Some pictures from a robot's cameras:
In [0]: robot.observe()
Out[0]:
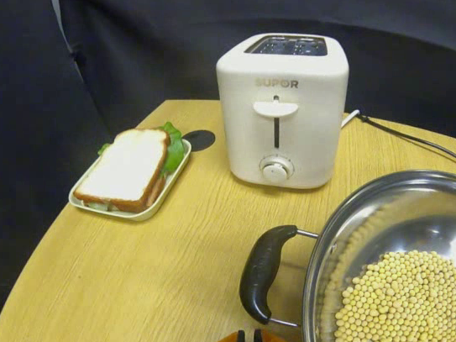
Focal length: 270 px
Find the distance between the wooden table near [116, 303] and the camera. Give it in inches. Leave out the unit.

8.1

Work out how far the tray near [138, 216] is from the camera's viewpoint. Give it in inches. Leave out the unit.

10.7

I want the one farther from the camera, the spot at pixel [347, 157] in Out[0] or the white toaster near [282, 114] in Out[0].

spot at pixel [347, 157] in Out[0]

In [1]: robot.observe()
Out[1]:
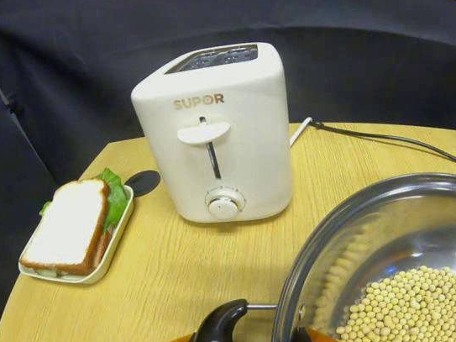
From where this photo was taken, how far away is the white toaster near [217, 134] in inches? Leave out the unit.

7.1

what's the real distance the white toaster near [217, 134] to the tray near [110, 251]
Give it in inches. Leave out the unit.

6.5

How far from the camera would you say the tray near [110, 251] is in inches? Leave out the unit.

9.2

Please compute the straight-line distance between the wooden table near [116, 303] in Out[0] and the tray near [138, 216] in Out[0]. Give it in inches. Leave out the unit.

4.1

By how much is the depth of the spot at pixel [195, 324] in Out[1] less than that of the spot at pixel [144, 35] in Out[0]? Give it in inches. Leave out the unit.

12.3

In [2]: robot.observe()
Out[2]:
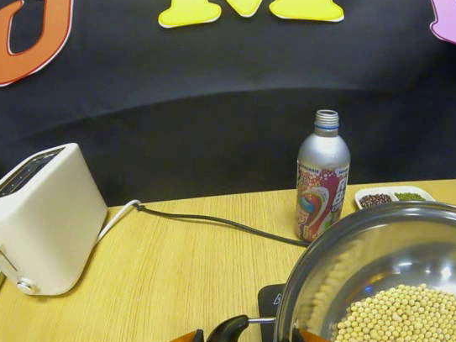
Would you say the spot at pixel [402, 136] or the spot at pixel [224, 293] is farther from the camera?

spot at pixel [402, 136]

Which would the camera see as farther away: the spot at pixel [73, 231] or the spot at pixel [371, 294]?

spot at pixel [73, 231]

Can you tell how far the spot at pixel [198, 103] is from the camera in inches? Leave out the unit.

19.7

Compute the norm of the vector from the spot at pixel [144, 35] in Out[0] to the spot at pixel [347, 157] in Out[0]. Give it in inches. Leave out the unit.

18.9

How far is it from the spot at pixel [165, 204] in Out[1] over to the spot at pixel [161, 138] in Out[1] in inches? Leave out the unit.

4.9

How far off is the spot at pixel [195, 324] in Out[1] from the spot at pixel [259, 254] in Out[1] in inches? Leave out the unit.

3.5

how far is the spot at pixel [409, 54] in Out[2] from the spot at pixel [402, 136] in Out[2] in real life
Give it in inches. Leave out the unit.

8.5

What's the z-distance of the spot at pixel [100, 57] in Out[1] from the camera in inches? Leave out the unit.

16.9

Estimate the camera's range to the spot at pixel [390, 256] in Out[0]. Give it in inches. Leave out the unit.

7.7

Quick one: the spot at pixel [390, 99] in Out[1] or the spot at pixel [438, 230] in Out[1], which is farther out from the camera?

spot at pixel [390, 99] in Out[1]

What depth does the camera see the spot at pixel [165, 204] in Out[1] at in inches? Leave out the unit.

11.7

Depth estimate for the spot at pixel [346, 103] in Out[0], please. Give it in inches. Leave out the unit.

19.7

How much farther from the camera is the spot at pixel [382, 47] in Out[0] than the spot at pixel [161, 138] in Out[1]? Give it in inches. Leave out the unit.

7.9

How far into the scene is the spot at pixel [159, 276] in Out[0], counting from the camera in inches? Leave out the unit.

8.8

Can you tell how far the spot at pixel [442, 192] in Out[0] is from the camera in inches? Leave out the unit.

7.1

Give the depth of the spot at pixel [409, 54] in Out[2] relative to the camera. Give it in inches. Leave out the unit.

16.5

